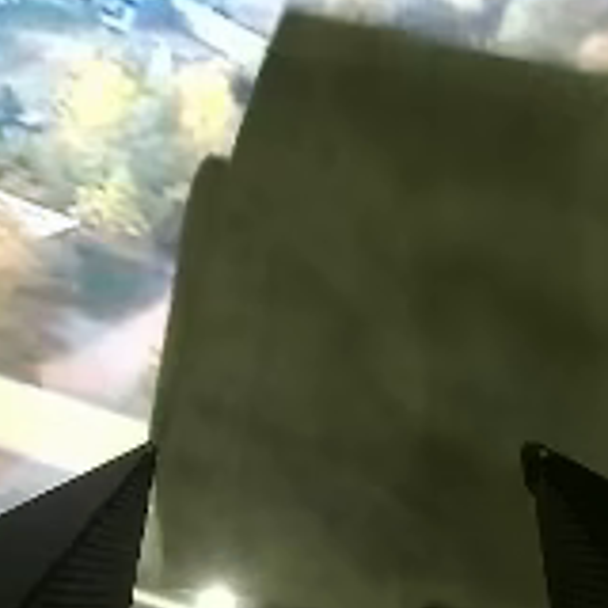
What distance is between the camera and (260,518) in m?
0.289

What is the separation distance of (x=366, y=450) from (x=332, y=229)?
2.75 inches

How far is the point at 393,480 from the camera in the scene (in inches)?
11.29

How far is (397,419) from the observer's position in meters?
0.285

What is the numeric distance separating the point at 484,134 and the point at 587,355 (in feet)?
0.248

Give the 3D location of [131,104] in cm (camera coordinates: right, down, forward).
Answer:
(-5.1, -5.9, 27.3)

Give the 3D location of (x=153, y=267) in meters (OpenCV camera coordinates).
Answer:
(-0.046, -0.011, 0.284)

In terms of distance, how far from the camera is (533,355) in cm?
28.3

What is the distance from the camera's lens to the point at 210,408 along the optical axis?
285 millimetres

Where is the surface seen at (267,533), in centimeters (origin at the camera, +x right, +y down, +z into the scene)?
(-1.1, 7.3, 28.9)

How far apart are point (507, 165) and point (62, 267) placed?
5.49 inches

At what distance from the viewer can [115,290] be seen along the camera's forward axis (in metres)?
0.285

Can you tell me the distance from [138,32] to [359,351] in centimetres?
11.5

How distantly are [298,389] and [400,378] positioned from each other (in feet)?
0.105

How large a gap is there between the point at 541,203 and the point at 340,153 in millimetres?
63

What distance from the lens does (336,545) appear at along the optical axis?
0.289 metres

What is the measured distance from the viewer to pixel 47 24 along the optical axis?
267mm

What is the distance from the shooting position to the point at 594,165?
0.901ft
